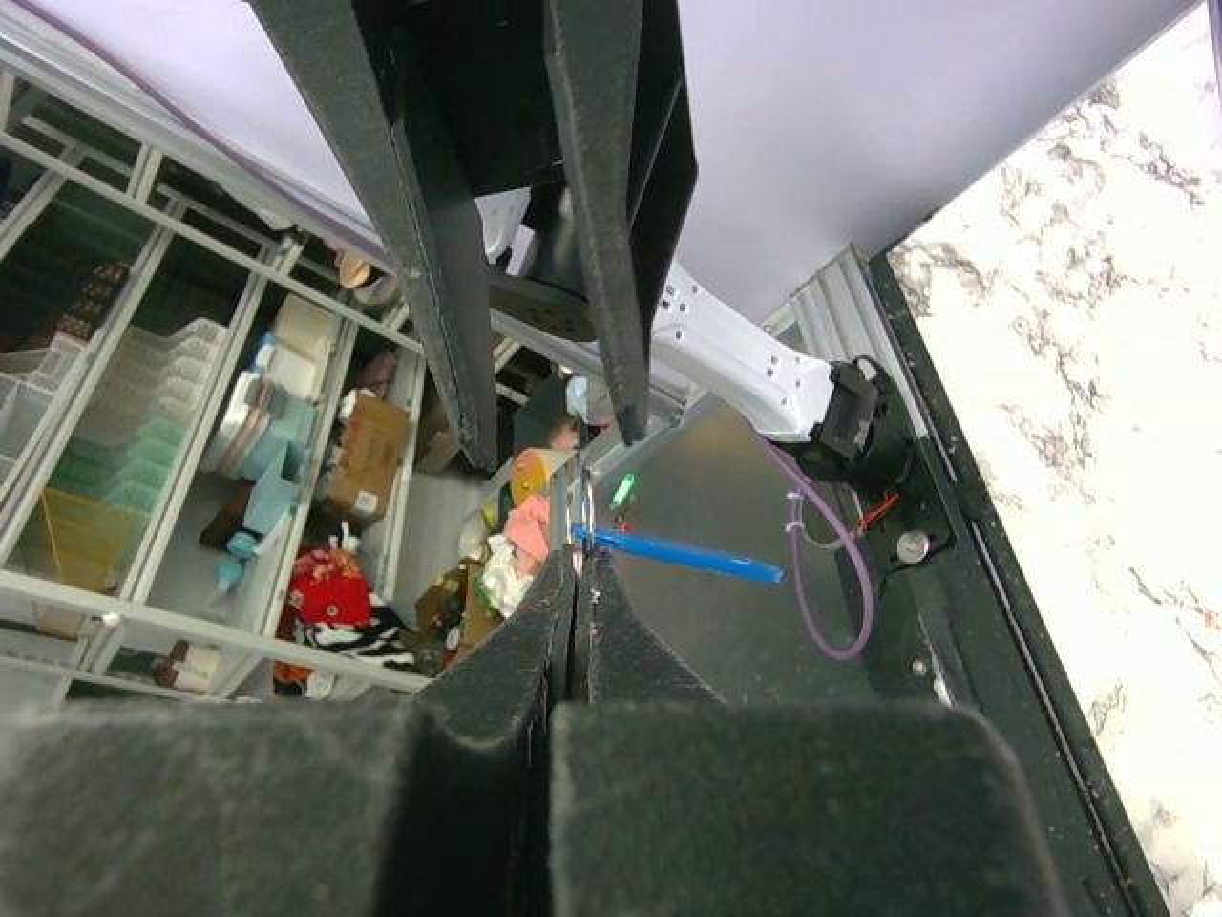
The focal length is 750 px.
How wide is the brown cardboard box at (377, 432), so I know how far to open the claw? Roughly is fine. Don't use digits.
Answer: eighteen centimetres
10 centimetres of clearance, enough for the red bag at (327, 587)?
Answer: no
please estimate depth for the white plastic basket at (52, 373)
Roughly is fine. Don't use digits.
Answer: two hundred one centimetres
